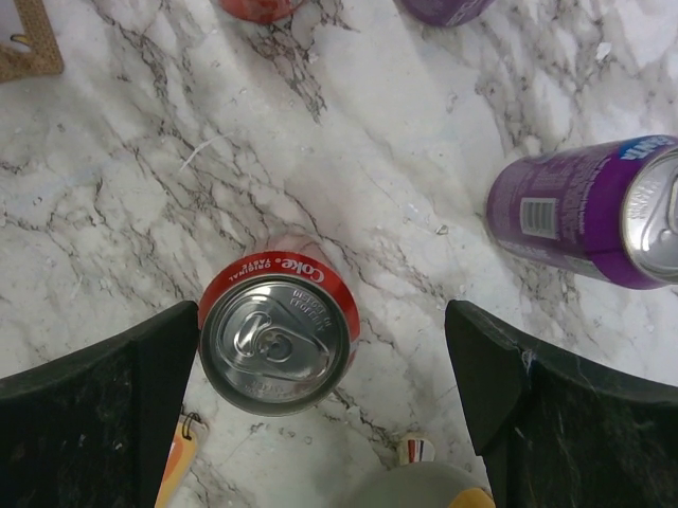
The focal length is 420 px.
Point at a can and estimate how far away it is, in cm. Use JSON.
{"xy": [591, 211], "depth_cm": 16.7}
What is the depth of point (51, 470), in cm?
7.0
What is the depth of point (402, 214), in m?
0.264
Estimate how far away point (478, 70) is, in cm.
25.5
